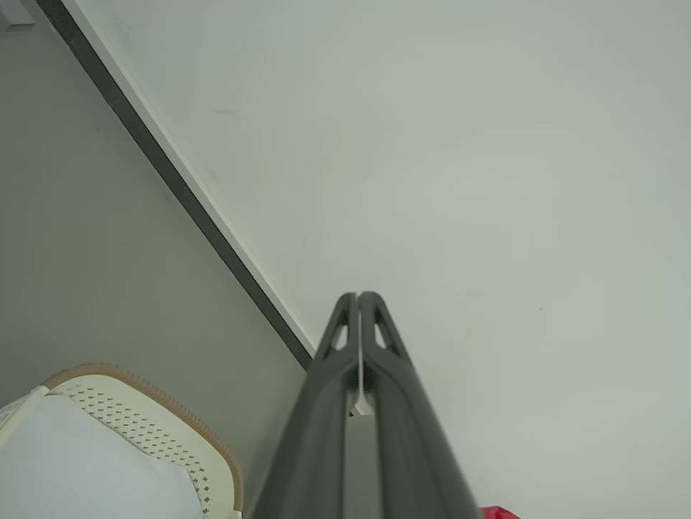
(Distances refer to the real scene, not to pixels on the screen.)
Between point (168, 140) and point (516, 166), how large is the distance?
0.634 m

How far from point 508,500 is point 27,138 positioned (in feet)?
5.030

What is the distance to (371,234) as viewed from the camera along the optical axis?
710mm

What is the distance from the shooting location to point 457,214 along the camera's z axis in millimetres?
660

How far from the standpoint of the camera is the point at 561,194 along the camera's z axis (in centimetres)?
61.2

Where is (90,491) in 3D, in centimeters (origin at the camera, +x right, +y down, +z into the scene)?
(-29.4, 26.8, 38.2)

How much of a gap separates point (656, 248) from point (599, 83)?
333 mm

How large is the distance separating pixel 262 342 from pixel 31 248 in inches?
18.96

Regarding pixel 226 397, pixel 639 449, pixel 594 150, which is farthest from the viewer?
pixel 639 449

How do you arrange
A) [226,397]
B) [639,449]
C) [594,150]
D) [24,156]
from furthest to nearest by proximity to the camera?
[639,449] > [226,397] > [594,150] > [24,156]

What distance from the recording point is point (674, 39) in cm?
47.8

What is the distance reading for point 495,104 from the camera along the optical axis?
1.837 feet

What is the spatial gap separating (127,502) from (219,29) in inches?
27.17

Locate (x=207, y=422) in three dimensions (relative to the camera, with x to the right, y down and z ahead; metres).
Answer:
(-0.250, 0.295, 0.622)

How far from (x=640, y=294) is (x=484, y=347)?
32.9 cm

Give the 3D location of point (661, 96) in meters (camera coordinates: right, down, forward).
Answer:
(0.482, -0.249, 0.515)

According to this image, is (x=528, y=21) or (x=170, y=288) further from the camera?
(x=170, y=288)

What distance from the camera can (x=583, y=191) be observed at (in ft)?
1.981

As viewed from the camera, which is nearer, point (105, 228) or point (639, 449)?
point (105, 228)

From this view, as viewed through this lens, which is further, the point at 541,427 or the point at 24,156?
the point at 541,427

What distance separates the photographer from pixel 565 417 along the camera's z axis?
2.908ft

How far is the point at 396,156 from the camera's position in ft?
2.048

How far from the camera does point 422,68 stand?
1.809 ft
